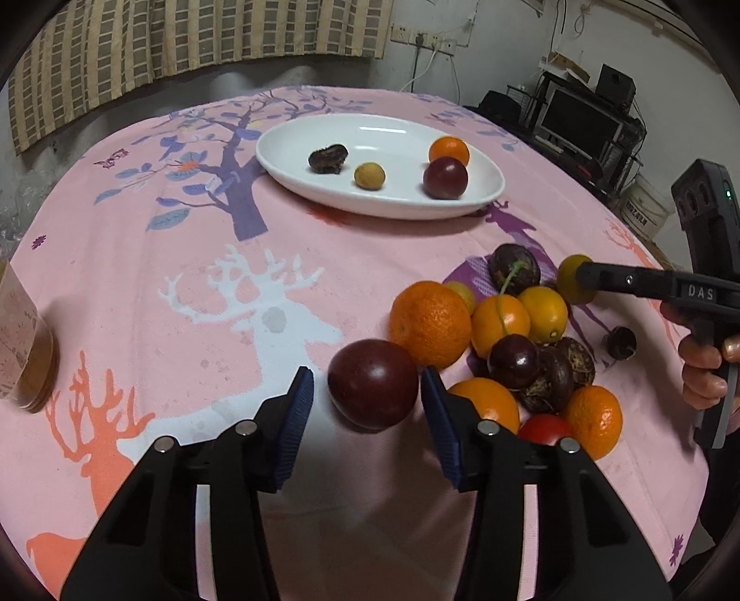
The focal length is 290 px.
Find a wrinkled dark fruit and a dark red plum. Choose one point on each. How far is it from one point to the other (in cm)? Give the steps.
Wrinkled dark fruit: at (327, 159), depth ≈ 23.6 cm
Dark red plum: at (373, 389), depth ≈ 10.5 cm
Gap in the image plane ≈ 17.1 cm
Depth gap = 23.6 - 10.5 = 13.1 cm
Straight-line distance = √(gap in the image plane² + depth gap²) = √(17.1² + 13.1²) = 21.5 cm
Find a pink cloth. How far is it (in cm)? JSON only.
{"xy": [185, 259], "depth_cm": 16.7}
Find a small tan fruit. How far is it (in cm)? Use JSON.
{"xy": [370, 175], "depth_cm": 22.4}
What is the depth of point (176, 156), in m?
0.27
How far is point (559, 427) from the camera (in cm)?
10.3
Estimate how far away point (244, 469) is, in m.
0.06
